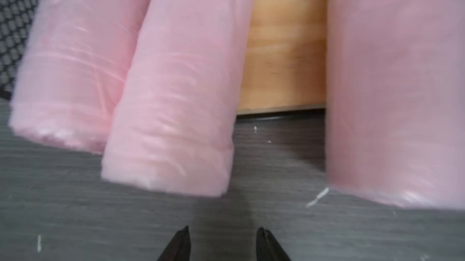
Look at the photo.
Prompt: What offset, measured in the gripper's frame, separates the fingertips from the pink roll at pixel 396,118?
Response: 64 millimeters right; 67 millimeters up; 2 millimeters back.

